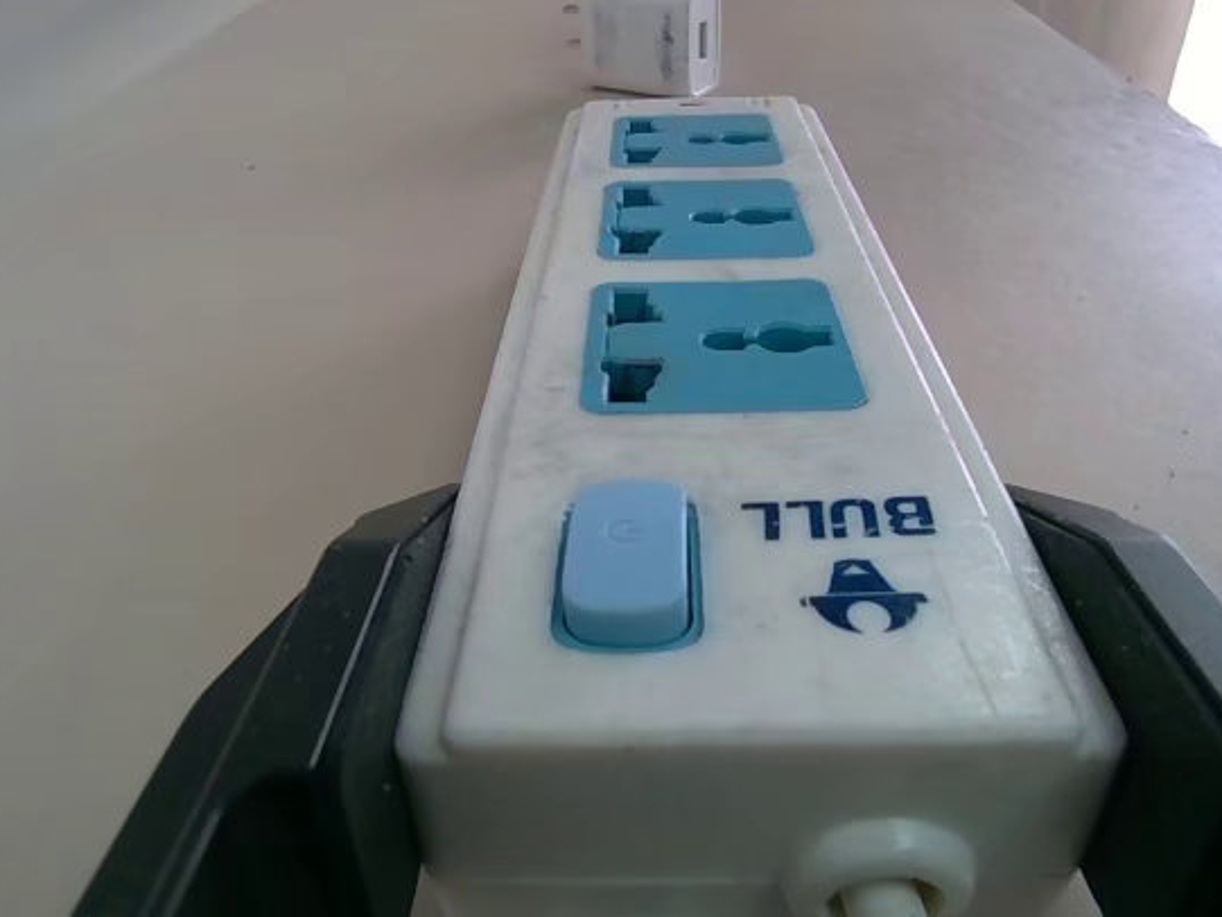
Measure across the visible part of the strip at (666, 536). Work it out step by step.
Physical size ≈ 5.5 cm
Endpoints: (435, 592), (988, 459)
Apparent size = √((988 − 435)² + (592 − 459)²) = 569 px
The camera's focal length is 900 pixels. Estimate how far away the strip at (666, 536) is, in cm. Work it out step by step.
Distance from the camera = focal length × physical size / apparent size = 900 × 5.5 / 569 = 8.7 cm
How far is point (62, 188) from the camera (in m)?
0.265
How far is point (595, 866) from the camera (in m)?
0.073
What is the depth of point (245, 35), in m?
0.420
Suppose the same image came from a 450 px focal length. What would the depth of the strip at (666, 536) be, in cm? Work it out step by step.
Distance from the camera = focal length × physical size / apparent size = 450 × 5.5 / 569 = 4.3 cm
